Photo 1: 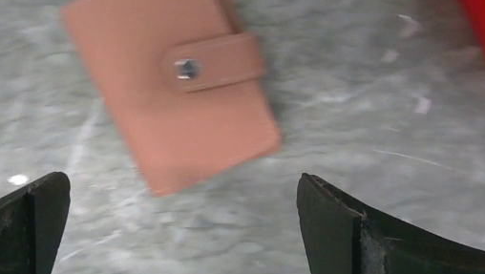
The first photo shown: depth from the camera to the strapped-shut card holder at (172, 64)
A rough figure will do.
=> 188 mm
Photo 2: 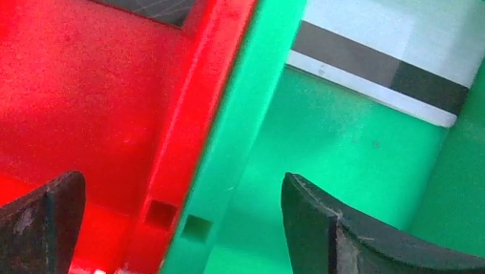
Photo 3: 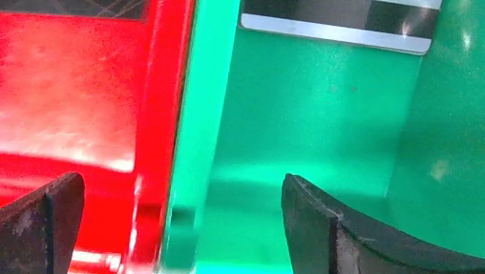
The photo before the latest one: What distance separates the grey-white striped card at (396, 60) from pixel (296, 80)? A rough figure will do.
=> 43 mm
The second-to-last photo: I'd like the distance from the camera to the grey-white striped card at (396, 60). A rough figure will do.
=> 184 mm
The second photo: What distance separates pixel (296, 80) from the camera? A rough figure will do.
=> 181 mm
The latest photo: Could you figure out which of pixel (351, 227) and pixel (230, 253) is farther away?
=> pixel (230, 253)
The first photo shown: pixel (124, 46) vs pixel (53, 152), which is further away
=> pixel (53, 152)
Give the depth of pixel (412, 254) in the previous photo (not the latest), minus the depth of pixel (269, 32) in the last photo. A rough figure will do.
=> -108 mm
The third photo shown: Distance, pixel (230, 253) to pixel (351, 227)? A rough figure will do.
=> 90 mm
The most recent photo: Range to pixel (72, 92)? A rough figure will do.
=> 178 mm
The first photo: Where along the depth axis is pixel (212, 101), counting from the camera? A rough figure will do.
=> 197 mm
